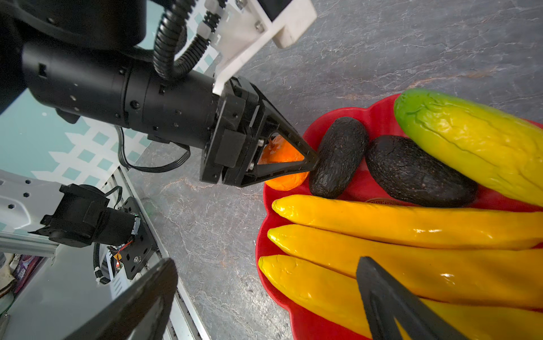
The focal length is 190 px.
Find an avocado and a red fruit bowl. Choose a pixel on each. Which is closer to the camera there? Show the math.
Avocado: at (346, 139), depth ≈ 20.3 cm
Red fruit bowl: at (312, 327), depth ≈ 16.1 cm
Compare the depths: 16.1 < 20.3
Closer to the camera: red fruit bowl
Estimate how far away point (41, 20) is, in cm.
9.1
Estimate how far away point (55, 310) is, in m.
0.427
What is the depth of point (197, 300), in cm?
27.1
